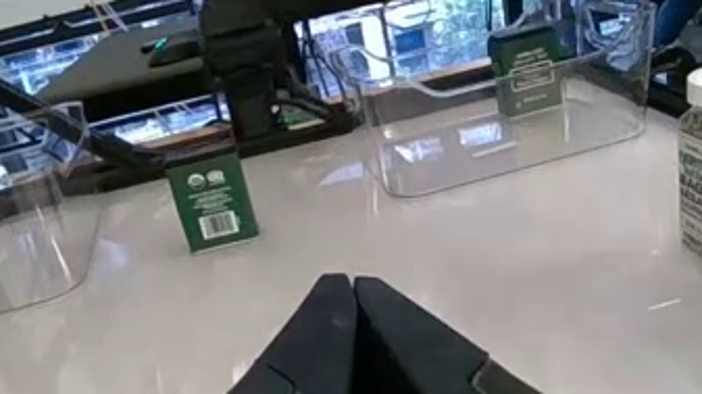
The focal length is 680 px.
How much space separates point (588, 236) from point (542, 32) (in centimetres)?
25.5

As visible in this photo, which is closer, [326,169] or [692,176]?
[692,176]

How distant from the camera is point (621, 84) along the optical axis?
0.571m

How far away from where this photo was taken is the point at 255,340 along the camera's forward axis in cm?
40.9

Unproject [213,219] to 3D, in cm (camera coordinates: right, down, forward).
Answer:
(-11.2, 1.8, 53.6)

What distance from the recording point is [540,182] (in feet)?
1.775

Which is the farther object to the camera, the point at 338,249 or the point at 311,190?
the point at 311,190

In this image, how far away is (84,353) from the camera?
0.430 metres

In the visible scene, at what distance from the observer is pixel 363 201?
1.871 ft

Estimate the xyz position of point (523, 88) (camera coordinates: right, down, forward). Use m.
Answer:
(0.134, -0.085, 0.544)

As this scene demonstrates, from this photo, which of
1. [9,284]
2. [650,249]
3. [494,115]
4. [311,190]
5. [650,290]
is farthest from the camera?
[311,190]

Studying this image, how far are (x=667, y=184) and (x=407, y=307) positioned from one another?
460mm

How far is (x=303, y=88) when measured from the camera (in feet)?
2.763

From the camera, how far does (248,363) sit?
0.390 m

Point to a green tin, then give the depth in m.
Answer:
(215, 203), 0.531 m

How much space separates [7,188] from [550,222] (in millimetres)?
383

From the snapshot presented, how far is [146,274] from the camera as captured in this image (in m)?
0.520

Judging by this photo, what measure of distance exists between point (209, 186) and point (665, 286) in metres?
0.321
